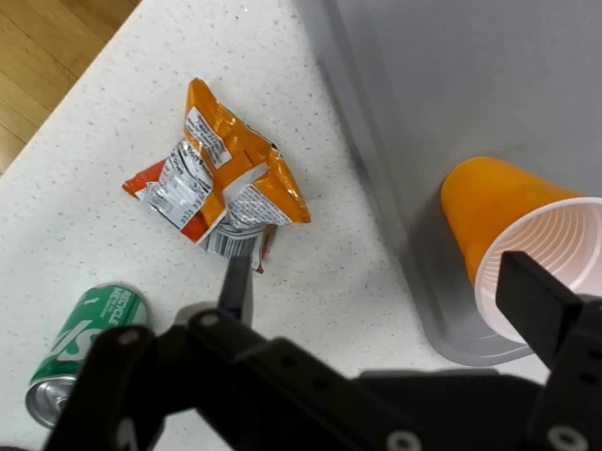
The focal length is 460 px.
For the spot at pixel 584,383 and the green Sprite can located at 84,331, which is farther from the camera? The green Sprite can located at 84,331.
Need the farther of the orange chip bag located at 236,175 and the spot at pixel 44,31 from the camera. The spot at pixel 44,31.
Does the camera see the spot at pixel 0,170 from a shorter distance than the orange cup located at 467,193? No.
